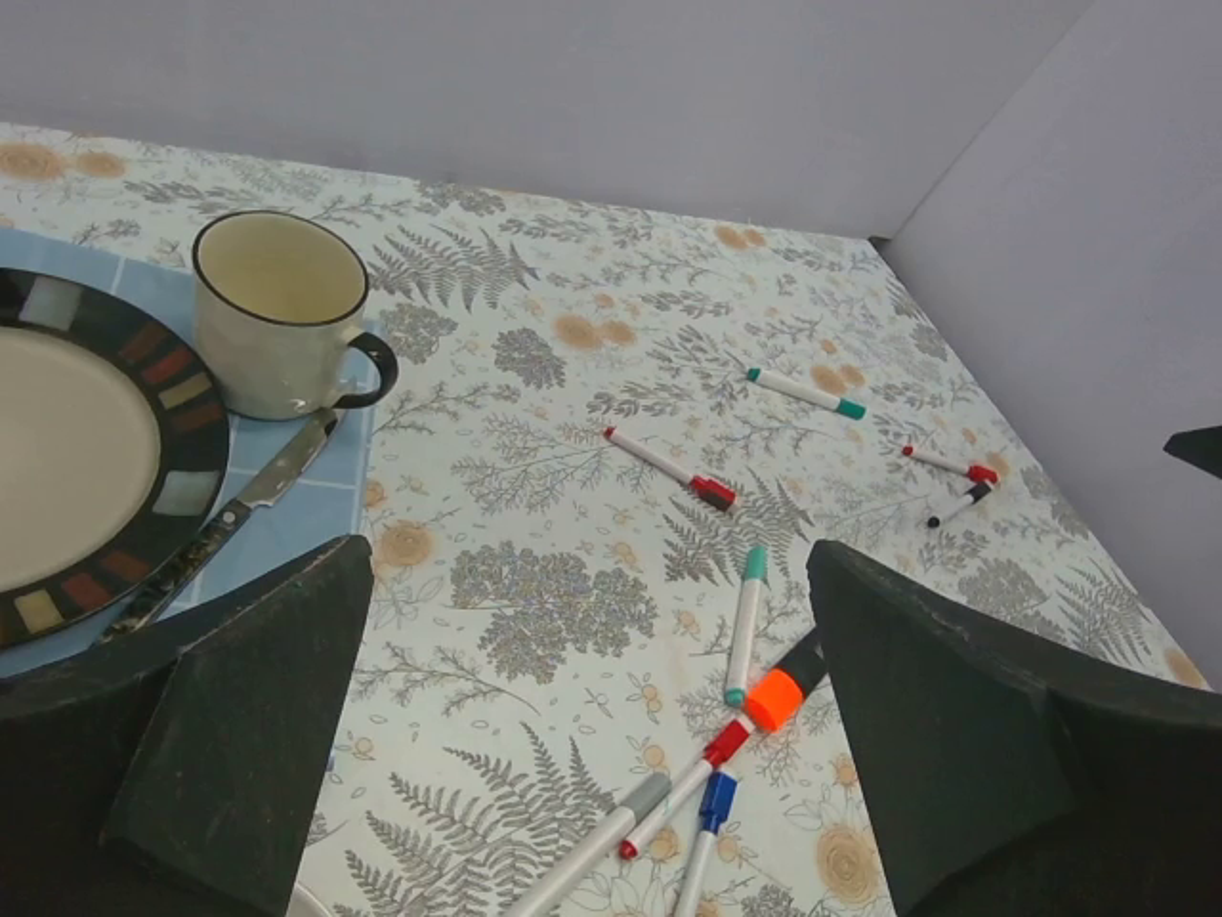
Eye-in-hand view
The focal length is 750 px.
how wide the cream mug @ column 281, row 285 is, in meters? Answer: roughly 0.09 meters
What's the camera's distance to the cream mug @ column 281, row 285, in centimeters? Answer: roughly 43 centimeters
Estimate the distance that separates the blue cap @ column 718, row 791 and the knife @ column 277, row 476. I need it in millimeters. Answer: roughly 298 millimeters
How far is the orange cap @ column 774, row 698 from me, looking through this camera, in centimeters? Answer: roughly 45 centimeters
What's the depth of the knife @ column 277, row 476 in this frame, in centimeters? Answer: roughly 42 centimeters
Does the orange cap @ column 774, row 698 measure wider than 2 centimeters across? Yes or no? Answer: yes
